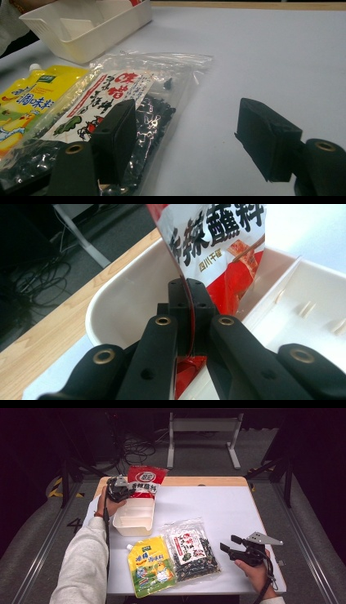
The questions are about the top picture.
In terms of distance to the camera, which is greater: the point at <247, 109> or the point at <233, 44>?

the point at <233, 44>

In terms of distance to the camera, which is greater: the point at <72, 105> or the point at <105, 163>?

the point at <72, 105>

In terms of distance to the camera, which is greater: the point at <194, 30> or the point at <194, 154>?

the point at <194, 30>

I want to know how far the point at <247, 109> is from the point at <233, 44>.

23.3 centimeters

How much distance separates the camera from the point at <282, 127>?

6.7 centimeters

